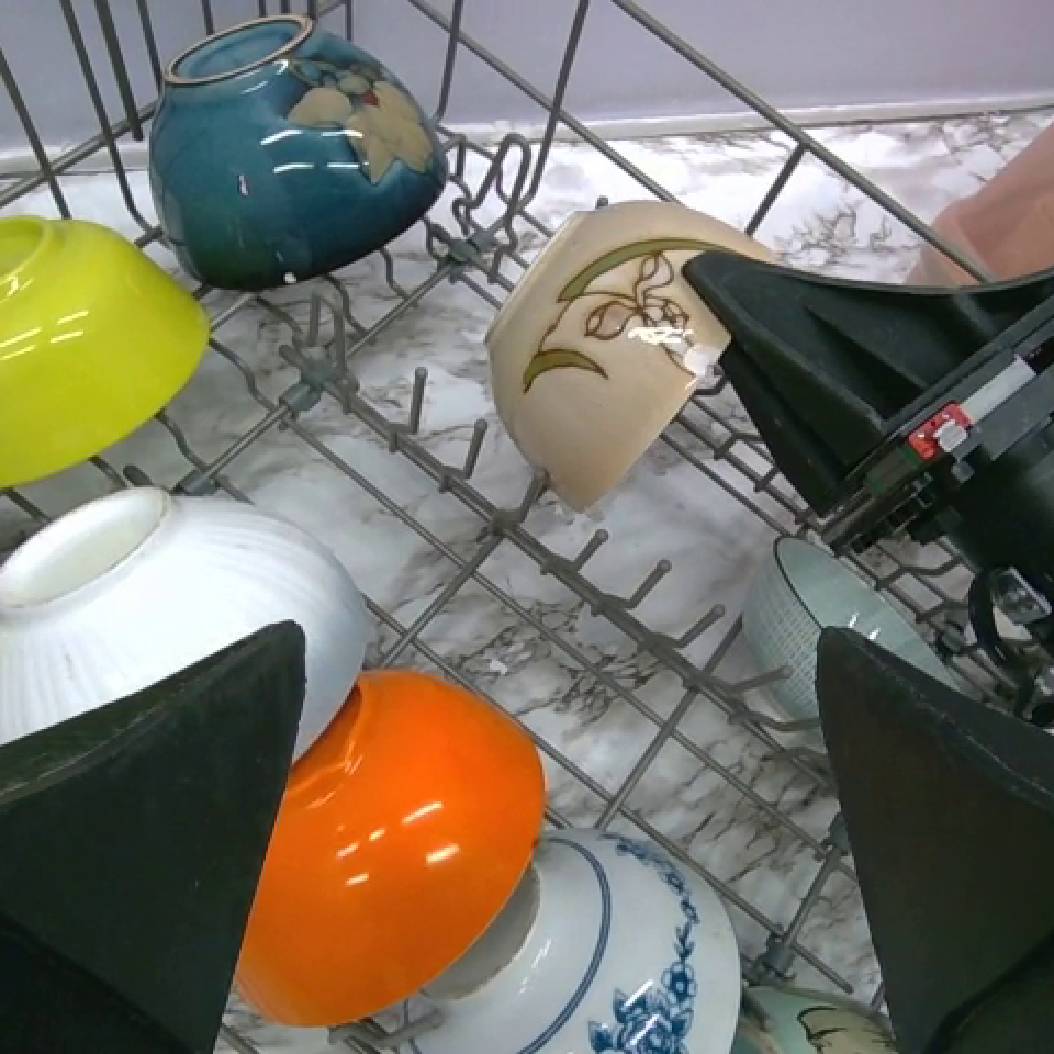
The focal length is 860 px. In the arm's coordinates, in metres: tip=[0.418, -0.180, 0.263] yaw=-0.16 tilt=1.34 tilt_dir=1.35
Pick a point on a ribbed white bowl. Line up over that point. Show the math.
Ribbed white bowl: at (154, 596)
Going straight down, the gripper lands at: (466, 778)
Offset right in the image: about -0.090 m
Offset up in the image: about 0.039 m
Image right, in the arm's axes = (cos(yaw), sin(yaw)) = (cos(-0.16), sin(-0.16)) = (0.987, -0.159)
Image up, in the arm's axes = (-sin(yaw), cos(yaw)) = (0.159, 0.987)
Move = offset right * image right + offset up * image up = -0.090 * (0.987, -0.159) + 0.039 * (0.159, 0.987) = (-0.083, 0.053) m
Goal = tip + move = (0.418, -0.180) + (-0.083, 0.053) = (0.335, -0.127) m
Length of the move = sqrt((-0.083)^2 + 0.053^2) = 0.098 m
Lined up already (within 0.02 m)? 0.098 >= 0.02, so no
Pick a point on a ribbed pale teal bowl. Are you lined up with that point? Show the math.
Ribbed pale teal bowl: at (785, 622)
Going straight down, the gripper lands at: (466, 778)
Offset right in the image: about 0.119 m
Offset up in the image: about 0.067 m
Image right, in the arm's axes = (cos(yaw), sin(yaw)) = (cos(-0.16), sin(-0.16)) = (0.987, -0.159)
Image up, in the arm's axes = (-sin(yaw), cos(yaw)) = (0.159, 0.987)
Move = offset right * image right + offset up * image up = 0.119 * (0.987, -0.159) + 0.067 * (0.159, 0.987) = (0.128, 0.047) m
Goal = tip + move = (0.418, -0.180) + (0.128, 0.047) = (0.546, -0.133) m
Length of the move = sqrt(0.128^2 + 0.047^2) = 0.136 m
Lined up (within 0.02 m)? 0.136 >= 0.02, so no
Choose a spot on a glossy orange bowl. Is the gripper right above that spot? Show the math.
Glossy orange bowl: at (405, 844)
Going straight down, the gripper lands at: (466, 778)
Offset right in the image: about -0.016 m
Offset up in the image: about -0.020 m
Image right, in the arm's axes = (cos(yaw), sin(yaw)) = (cos(-0.16), sin(-0.16)) = (0.987, -0.159)
Image up, in the arm's axes = (-sin(yaw), cos(yaw)) = (0.159, 0.987)
Move = offset right * image right + offset up * image up = -0.016 * (0.987, -0.159) + (-0.020) * (0.159, 0.987) = (-0.019, -0.017) m
Goal = tip + move = (0.418, -0.180) + (-0.019, -0.017) = (0.399, -0.197) m
Length of the move = sqrt((-0.019)^2 + (-0.017)^2) = 0.025 m
Lined up (within 0.02 m)? 0.025 >= 0.02, so no
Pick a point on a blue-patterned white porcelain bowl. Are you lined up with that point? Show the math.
Blue-patterned white porcelain bowl: at (602, 967)
Going straight down, the gripper lands at: (466, 778)
Offset right in the image: about 0.041 m
Offset up in the image: about -0.051 m
Image right, in the arm's axes = (cos(yaw), sin(yaw)) = (cos(-0.16), sin(-0.16)) = (0.987, -0.159)
Image up, in the arm's axes = (-sin(yaw), cos(yaw)) = (0.159, 0.987)
Move = offset right * image right + offset up * image up = 0.041 * (0.987, -0.159) + (-0.051) * (0.159, 0.987) = (0.032, -0.057) m
Goal = tip + move = (0.418, -0.180) + (0.032, -0.057) = (0.450, -0.237) m
Length of the move = sqrt(0.032^2 + (-0.057)^2) = 0.065 m
Lined up (within 0.02 m)? 0.065 >= 0.02, so no
